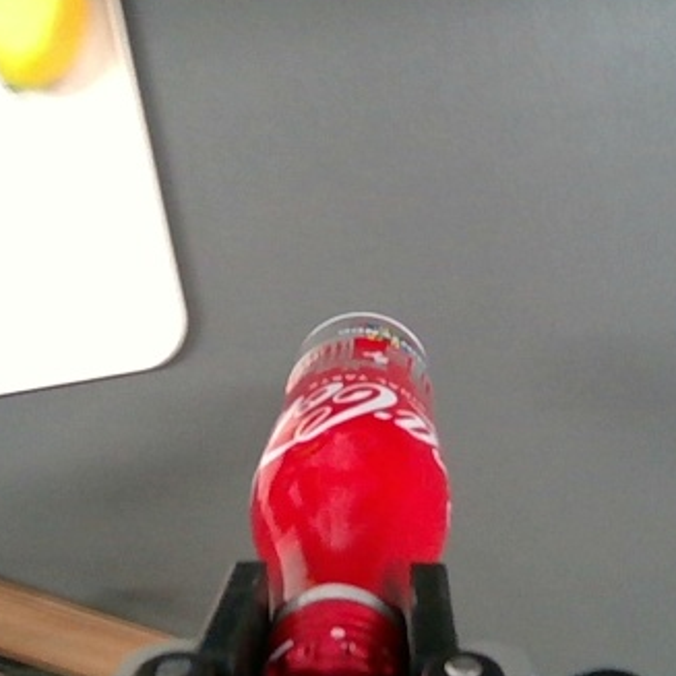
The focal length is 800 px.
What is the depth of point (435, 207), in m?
0.519
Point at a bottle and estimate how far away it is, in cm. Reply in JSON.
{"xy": [352, 493], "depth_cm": 17.9}
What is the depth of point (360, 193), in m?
0.518
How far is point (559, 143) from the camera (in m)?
0.512
